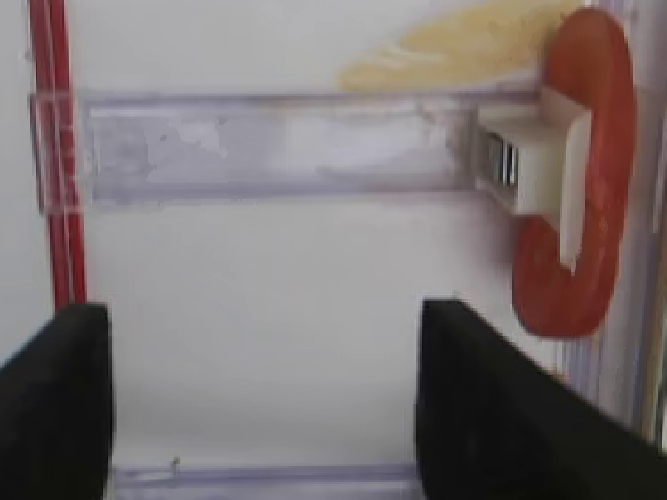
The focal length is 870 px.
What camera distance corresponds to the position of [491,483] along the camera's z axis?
0.308 ft

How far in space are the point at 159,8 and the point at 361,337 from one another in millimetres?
125

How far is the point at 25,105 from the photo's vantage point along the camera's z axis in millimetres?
256

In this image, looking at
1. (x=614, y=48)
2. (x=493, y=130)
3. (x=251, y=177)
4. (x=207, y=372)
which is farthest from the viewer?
(x=207, y=372)

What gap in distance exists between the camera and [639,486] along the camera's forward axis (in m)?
0.076

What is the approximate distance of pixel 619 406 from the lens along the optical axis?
30.7 cm

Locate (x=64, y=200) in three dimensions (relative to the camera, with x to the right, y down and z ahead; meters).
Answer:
(-0.084, -0.015, 0.268)

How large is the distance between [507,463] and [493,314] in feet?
0.686

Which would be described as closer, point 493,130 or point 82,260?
point 493,130

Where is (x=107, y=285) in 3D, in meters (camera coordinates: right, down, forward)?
(-0.073, 0.012, 0.280)

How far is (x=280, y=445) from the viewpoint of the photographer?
0.307 m

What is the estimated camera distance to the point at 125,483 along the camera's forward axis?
309mm

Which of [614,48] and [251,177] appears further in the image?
[251,177]

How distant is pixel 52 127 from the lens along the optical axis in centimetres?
25.9

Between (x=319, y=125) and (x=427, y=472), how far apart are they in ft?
0.534

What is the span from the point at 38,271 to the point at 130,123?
0.058m

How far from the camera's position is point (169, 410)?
0.981 ft

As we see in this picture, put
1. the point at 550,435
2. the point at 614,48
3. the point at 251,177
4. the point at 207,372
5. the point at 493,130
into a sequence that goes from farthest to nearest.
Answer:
the point at 207,372 > the point at 251,177 > the point at 493,130 > the point at 614,48 > the point at 550,435

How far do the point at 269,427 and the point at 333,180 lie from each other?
9.0 centimetres

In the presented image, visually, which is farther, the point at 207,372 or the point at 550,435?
the point at 207,372

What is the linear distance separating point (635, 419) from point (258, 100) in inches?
6.49

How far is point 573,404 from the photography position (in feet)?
0.302

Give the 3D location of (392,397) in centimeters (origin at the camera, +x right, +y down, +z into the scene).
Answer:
(1.9, 4.9, 30.3)
